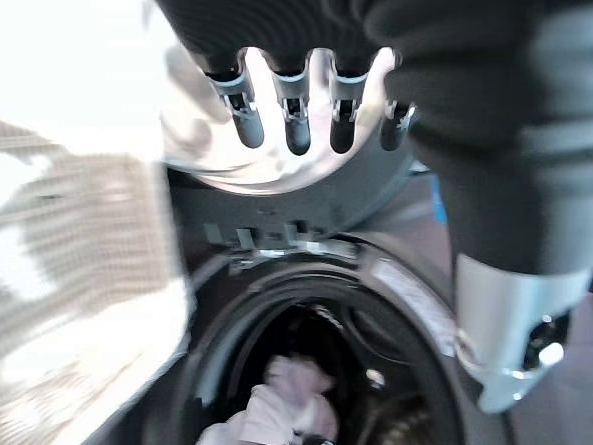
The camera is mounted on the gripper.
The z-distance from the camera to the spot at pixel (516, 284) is 2.6 inches.
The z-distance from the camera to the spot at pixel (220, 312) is 17.4 inches.
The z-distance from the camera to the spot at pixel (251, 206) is 14.7 inches.
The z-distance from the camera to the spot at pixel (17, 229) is 9.7 inches.
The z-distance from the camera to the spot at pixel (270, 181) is 13.4 inches.
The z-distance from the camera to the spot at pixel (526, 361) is 3.1 inches.
